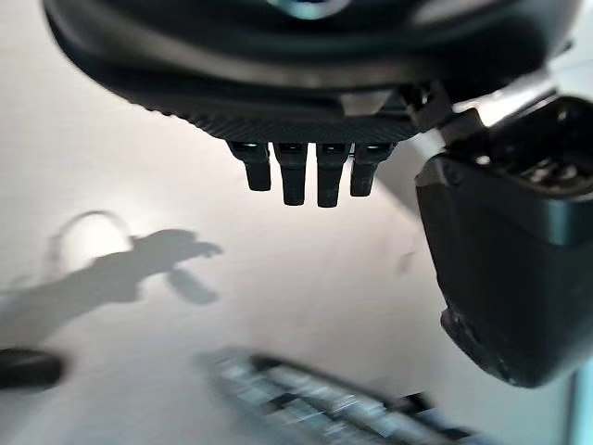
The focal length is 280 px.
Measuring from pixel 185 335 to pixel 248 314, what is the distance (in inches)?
5.44

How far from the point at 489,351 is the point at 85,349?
64.1 cm

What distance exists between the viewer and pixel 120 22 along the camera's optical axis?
4.1 cm

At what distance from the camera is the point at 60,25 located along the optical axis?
43 mm

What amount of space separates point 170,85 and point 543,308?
88 mm

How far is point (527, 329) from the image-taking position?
6.8 cm

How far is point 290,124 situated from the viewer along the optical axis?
0.07 meters

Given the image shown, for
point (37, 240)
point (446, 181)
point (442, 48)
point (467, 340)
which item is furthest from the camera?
point (37, 240)

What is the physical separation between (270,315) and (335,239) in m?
0.30

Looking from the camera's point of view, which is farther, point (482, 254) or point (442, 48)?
point (482, 254)

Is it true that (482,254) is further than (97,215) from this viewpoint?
No

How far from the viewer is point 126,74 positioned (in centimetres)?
4.9

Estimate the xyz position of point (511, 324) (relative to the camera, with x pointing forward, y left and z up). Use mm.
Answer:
(70, -50, -23)

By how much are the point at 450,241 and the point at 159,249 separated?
0.62m

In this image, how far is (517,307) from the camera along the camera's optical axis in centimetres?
6.6

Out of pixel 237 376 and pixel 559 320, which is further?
pixel 237 376

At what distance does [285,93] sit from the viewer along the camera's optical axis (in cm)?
5.2

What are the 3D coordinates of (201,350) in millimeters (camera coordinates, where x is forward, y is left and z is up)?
(596, 231, -249)

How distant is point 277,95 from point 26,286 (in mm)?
632

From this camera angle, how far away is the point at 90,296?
0.51 meters

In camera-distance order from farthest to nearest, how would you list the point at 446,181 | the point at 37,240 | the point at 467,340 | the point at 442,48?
the point at 37,240, the point at 467,340, the point at 446,181, the point at 442,48

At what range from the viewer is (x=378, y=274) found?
36.69 inches

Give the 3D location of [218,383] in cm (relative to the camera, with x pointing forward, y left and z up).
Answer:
(60.3, 19.8, -32.1)
